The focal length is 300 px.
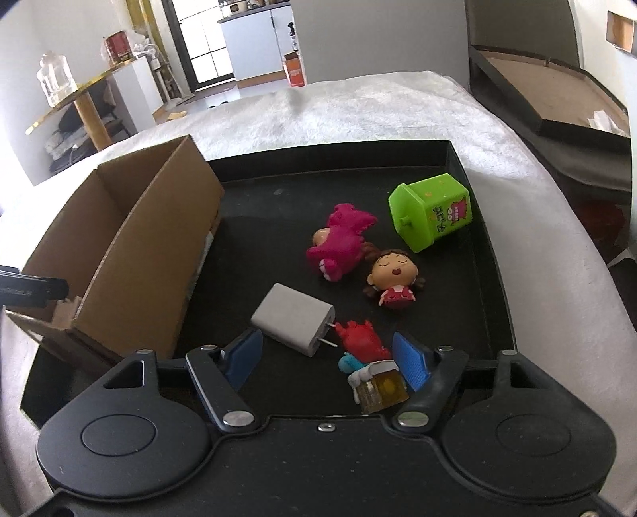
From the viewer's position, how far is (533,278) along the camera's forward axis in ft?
0.62

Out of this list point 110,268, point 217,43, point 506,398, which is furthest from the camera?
point 217,43

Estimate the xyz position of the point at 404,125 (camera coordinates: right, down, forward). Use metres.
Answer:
(0.111, -0.194, 0.379)

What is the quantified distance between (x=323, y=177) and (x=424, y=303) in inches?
6.94

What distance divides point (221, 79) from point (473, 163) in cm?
325.3

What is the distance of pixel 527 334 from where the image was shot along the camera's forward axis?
0.536 ft

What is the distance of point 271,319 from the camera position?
0.19 metres

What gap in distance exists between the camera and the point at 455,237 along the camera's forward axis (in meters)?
0.23

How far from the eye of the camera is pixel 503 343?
0.15 meters

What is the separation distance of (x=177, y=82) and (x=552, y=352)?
3.58 metres

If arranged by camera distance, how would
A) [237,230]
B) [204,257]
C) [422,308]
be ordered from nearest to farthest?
[422,308] < [204,257] < [237,230]

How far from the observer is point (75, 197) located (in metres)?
0.22

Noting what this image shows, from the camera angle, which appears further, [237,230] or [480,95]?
[480,95]

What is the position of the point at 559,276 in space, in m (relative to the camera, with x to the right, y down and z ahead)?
(0.186, 0.012, 0.183)

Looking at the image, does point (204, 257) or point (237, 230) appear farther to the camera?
point (237, 230)

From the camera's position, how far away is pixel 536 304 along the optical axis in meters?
0.17

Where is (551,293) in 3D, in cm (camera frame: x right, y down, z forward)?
(17.1, 2.4, 17.7)

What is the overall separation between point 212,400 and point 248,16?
9.230 ft

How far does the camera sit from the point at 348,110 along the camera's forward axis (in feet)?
1.46

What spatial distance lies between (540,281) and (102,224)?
430 millimetres

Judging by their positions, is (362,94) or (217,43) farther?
(217,43)

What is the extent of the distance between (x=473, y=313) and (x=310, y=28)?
1.51 metres

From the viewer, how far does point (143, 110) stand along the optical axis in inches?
57.93
